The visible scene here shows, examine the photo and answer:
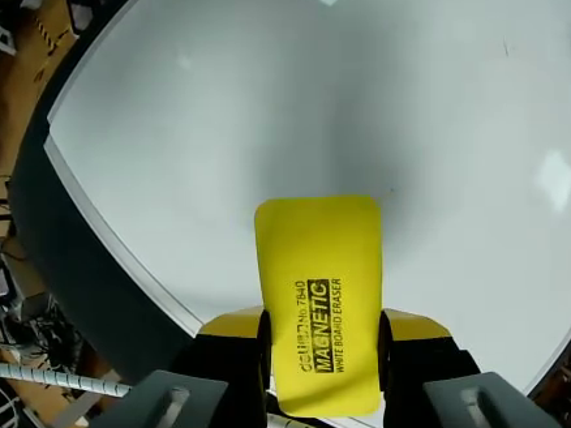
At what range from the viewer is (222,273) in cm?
18.5

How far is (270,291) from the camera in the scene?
98mm

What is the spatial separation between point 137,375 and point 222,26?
1.033 feet

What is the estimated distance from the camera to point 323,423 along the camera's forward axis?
18.7 cm

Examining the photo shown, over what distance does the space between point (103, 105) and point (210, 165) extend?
5.04 inches

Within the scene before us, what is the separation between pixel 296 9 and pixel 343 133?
107mm

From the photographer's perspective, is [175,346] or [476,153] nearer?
[476,153]

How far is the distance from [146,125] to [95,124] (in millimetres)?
64

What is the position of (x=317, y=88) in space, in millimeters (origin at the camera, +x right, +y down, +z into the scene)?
(20, -84, 169)

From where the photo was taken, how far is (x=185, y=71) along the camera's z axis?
18.0 cm

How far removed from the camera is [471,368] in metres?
0.05

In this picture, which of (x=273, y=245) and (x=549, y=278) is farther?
(x=549, y=278)

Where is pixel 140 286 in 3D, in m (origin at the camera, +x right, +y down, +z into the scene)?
(-0.119, 0.059, 0.195)

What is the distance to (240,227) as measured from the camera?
7.13 inches

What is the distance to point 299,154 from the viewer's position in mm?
173

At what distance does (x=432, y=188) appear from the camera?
164 mm

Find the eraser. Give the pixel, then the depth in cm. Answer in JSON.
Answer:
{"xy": [316, 251], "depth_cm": 9.6}
